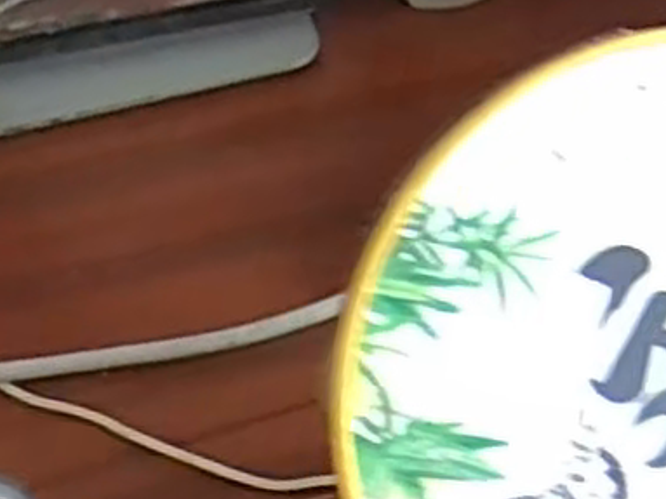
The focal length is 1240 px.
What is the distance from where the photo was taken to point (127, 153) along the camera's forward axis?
567mm

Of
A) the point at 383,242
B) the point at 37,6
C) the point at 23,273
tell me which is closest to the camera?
the point at 383,242

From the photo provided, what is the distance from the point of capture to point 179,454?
0.45 m

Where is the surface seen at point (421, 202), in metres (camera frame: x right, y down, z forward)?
(0.022, -0.012, 0.311)

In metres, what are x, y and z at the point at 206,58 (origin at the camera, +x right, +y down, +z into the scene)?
(-0.057, -0.088, 0.593)

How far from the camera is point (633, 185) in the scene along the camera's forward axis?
313 mm

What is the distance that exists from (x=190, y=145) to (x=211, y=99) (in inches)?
1.05

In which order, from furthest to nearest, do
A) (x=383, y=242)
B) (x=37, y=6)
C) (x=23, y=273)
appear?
(x=37, y=6) → (x=23, y=273) → (x=383, y=242)

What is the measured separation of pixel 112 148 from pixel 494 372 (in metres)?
0.30

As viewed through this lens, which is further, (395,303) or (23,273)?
(23,273)

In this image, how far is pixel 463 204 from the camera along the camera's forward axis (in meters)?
0.31

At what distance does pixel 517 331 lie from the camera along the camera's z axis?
317mm

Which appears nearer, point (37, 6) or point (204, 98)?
point (204, 98)

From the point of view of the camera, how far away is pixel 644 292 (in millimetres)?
316

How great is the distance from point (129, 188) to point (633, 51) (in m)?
0.30

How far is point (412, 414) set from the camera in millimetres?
317

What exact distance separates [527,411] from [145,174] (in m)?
0.28

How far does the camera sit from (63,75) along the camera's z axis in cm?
59.5

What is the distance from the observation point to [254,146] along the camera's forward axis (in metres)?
0.56

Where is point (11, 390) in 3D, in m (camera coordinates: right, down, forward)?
(-0.118, 0.053, 0.480)

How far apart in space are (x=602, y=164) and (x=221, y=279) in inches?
9.77

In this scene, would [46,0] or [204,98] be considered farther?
[46,0]

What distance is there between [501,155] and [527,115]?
1.2cm
